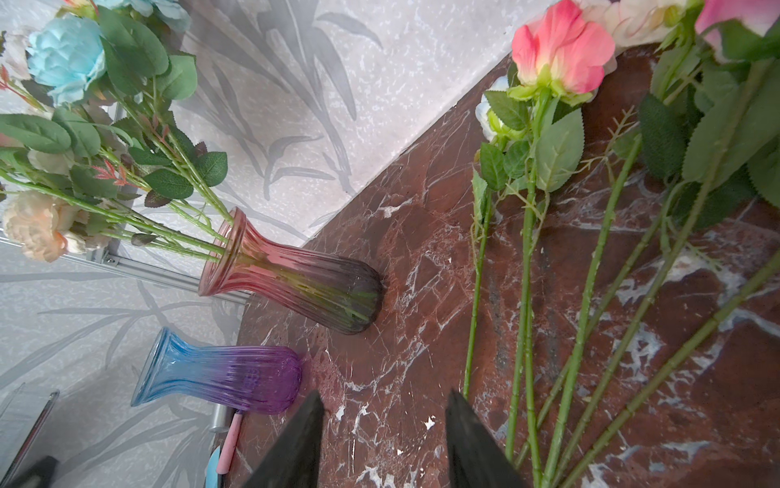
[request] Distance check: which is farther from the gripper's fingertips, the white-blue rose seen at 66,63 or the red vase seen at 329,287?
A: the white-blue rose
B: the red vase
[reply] A
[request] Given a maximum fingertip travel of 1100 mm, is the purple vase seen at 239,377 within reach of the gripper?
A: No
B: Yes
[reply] B
